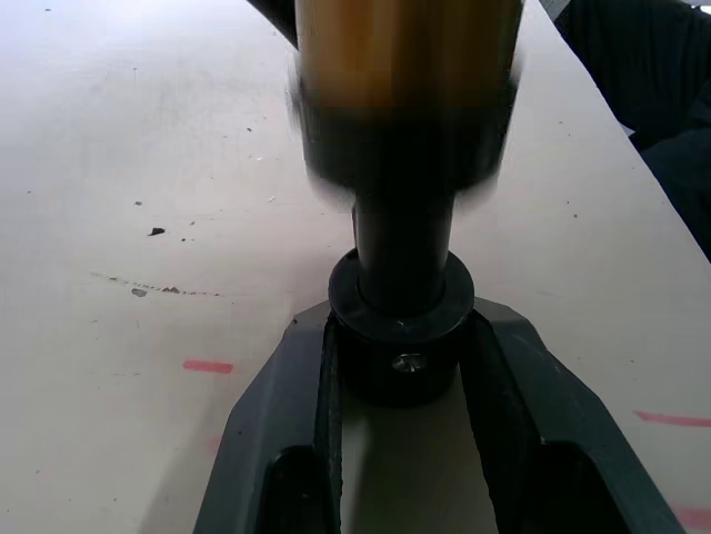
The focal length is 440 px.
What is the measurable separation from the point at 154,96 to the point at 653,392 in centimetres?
20.2

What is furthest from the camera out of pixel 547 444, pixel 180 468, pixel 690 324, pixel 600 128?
pixel 600 128

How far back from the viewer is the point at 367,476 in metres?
0.085

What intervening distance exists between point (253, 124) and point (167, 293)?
0.086 m

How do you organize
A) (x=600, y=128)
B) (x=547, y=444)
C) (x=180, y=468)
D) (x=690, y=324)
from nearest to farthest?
(x=547, y=444) → (x=180, y=468) → (x=690, y=324) → (x=600, y=128)

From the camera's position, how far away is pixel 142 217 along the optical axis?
134 mm

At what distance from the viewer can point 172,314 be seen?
11.0 cm

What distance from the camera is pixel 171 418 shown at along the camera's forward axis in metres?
0.092

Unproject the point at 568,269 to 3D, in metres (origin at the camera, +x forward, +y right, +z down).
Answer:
(0.123, 0.060, 0.001)

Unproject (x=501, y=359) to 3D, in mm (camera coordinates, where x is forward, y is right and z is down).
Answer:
(70, 23, 15)

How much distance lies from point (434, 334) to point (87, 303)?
0.090 m

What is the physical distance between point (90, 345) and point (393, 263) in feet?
0.259

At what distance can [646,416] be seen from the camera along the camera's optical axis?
0.095m

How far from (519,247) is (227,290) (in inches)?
3.27

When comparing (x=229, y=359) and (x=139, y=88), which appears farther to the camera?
(x=139, y=88)

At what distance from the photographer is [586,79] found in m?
0.205

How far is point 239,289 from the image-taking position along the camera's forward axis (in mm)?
115

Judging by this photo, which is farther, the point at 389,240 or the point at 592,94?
the point at 592,94

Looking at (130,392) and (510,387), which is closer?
(510,387)

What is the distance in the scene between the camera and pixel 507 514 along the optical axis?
0.068 meters

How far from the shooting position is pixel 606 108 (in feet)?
0.618

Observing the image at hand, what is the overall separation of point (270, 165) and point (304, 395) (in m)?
0.108

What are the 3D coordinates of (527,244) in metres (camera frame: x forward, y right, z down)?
(0.129, 0.050, -0.007)
